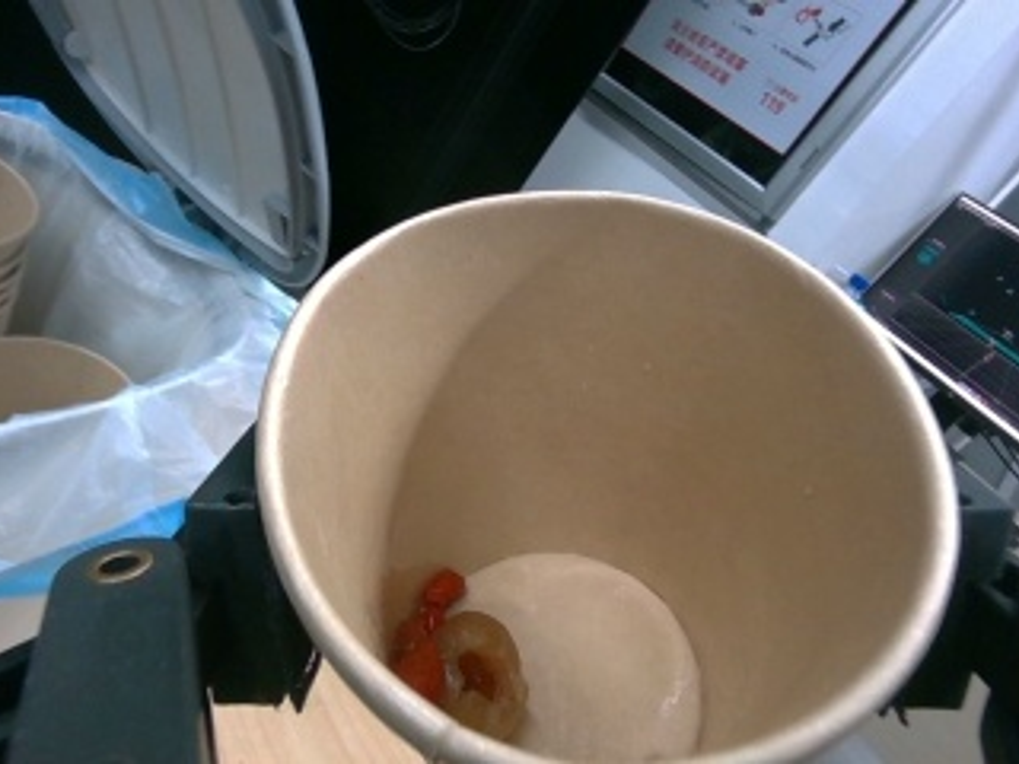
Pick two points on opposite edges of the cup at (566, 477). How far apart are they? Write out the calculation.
Actual size ≈ 6.9 cm
Opposite edges: (259, 477), (950, 477)
Apparent size = 950 - 259 = 691 px
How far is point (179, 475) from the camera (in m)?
0.232
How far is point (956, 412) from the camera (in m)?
1.574
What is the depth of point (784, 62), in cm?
135.0
